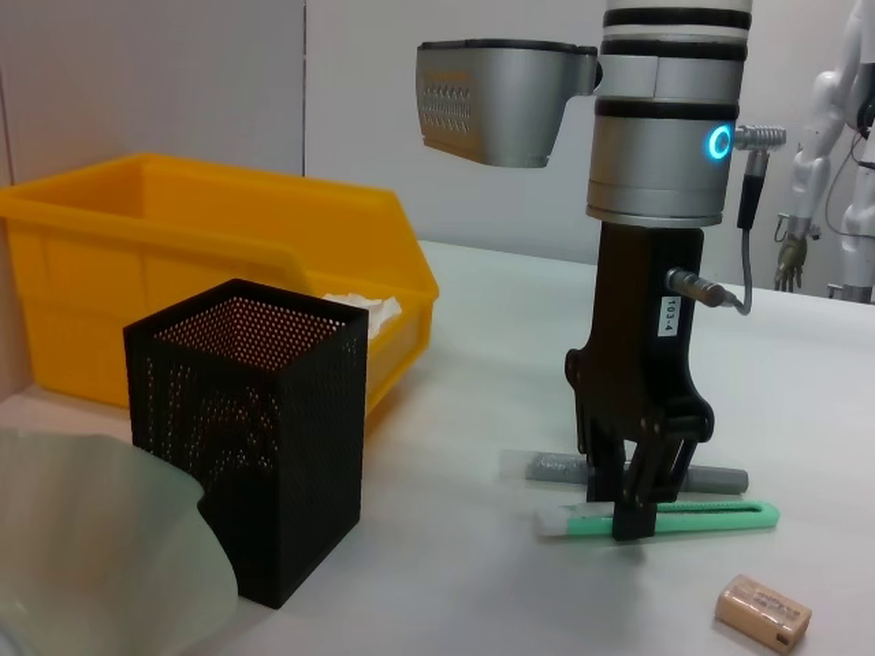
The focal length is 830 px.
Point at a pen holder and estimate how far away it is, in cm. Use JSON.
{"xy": [253, 438], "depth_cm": 31.5}
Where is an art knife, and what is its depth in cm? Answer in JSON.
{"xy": [711, 514], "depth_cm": 41.5}
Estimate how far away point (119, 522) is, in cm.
32.9
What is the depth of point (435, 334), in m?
0.621
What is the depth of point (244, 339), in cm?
39.1
